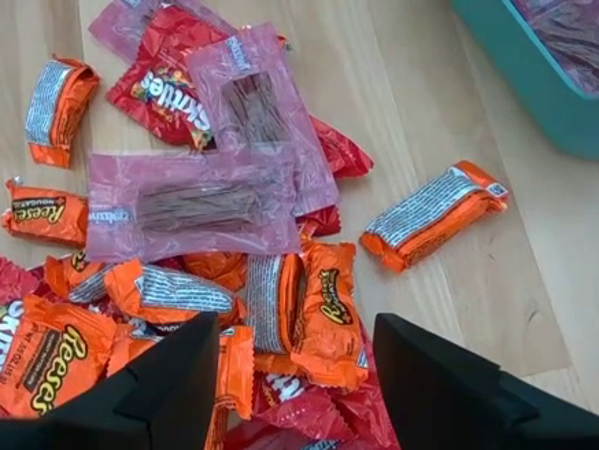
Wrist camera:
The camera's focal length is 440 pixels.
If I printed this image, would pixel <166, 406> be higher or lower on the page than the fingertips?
lower

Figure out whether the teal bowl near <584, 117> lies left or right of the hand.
right

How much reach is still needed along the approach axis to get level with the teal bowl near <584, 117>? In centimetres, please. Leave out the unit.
12

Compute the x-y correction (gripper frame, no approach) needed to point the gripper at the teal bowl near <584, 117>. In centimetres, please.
14 to the right, 4 up

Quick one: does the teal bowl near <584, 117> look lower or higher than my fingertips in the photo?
higher

